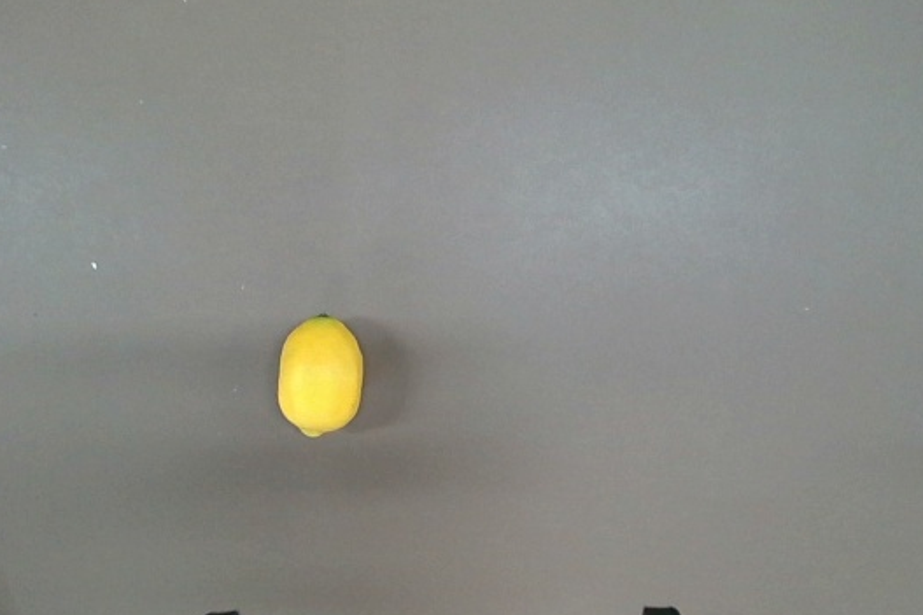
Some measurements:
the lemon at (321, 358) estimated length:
8.8 cm
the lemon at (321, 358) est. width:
6.0 cm
